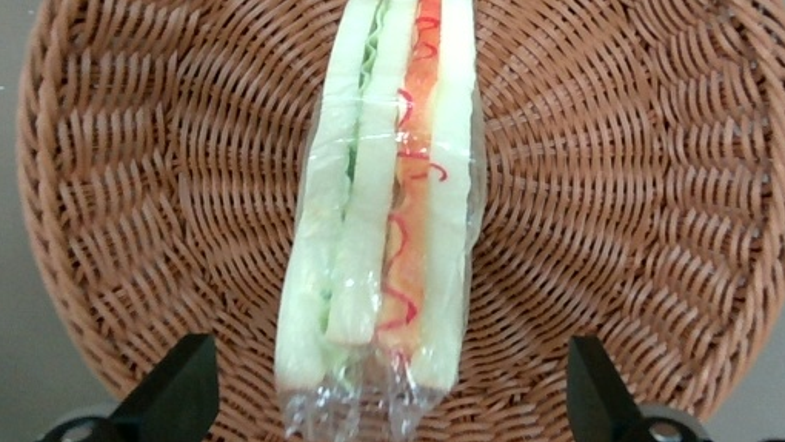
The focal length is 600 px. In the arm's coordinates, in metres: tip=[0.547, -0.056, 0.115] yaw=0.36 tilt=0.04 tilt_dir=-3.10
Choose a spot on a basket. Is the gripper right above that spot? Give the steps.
Basket: pixel (638, 85)
Spot straight below the gripper: (397, 345)
Gap right in the image ≈ 0.092 m
Gap up in the image ≈ 0.066 m
Image right, in the arm's axes = (cos(yaw), sin(yaw)) = (cos(0.36), sin(0.36)) = (0.936, 0.352)
Image up, in the arm's axes = (-sin(yaw), cos(yaw)) = (-0.352, 0.936)
Move = gap right · image right + gap up · image up = 0.092 · (0.936, 0.352) + 0.066 · (-0.352, 0.936) = (0.063, 0.094) m
New position = tip + move = (0.547, -0.056) + (0.063, 0.094) = (0.610, 0.038) m
Length of the move = √(0.063² + 0.094²) = 0.113 m
Lined up (within 0.02 m)? 0.113 ≥ 0.02, so no
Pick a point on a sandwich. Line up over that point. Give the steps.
Sandwich: pixel (391, 193)
Spot straight below the gripper: (397, 345)
Gap right in the image ≈ -0.002 m
Gap up in the image ≈ 0.039 m
Image right, in the arm's axes = (cos(yaw), sin(yaw)) = (cos(0.36), sin(0.36)) = (0.936, 0.352)
Image up, in the arm's axes = (-sin(yaw), cos(yaw)) = (-0.352, 0.936)
Move = gap right · image right + gap up · image up = -0.002 · (0.936, 0.352) + 0.039 · (-0.352, 0.936) = (-0.016, 0.036) m
New position = tip + move = (0.547, -0.056) + (-0.016, 0.036) = (0.531, -0.020) m
Length of the move = √((-0.016)² + 0.036²) = 0.039 m
Lined up to begin with (within 0.02 m)? 0.039 ≥ 0.02, so no
